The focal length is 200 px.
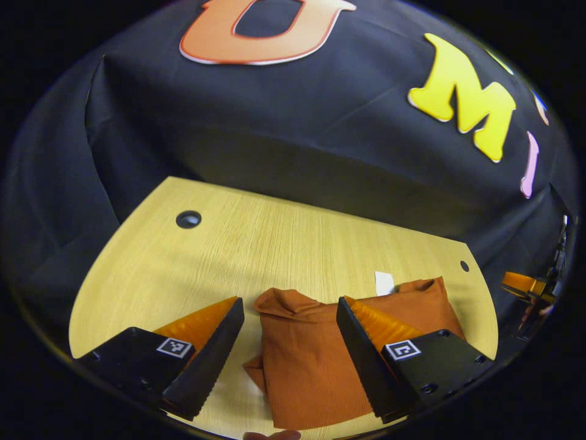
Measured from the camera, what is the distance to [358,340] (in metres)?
0.088

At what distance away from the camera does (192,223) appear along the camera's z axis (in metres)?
0.355

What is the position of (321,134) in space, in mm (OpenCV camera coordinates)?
(56, -191, 346)

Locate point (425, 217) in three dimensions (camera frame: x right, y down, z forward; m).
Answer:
(0.402, -0.010, 0.497)

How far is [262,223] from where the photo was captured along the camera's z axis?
40.5 cm

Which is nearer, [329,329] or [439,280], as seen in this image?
[329,329]

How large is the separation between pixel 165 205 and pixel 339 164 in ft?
1.318

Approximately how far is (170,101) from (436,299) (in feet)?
2.508

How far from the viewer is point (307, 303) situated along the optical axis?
0.267 meters

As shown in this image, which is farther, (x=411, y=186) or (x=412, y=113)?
(x=411, y=186)

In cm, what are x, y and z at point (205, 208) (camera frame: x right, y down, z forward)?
(-19.4, -3.1, 40.1)

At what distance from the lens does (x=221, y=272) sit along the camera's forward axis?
0.955 ft

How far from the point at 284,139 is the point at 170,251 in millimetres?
324

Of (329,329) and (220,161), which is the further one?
(220,161)

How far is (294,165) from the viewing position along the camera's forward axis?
414mm

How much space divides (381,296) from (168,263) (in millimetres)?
378

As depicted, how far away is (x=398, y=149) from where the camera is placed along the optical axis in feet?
1.148

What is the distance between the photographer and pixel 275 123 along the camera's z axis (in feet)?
1.100

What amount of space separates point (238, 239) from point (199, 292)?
0.457ft

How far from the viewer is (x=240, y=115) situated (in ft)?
1.062

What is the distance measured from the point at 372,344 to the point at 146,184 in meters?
0.662
